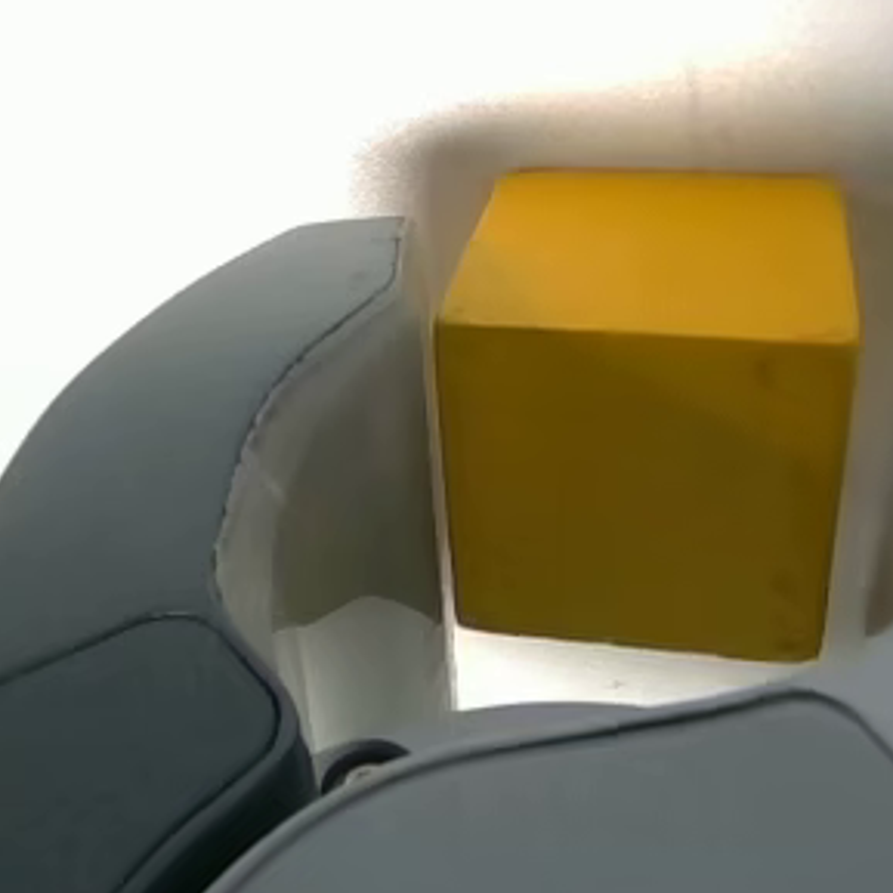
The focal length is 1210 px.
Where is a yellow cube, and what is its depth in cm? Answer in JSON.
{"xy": [644, 332], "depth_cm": 11.3}
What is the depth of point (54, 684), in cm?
7.2
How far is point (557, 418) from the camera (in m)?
0.119
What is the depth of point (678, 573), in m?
0.124
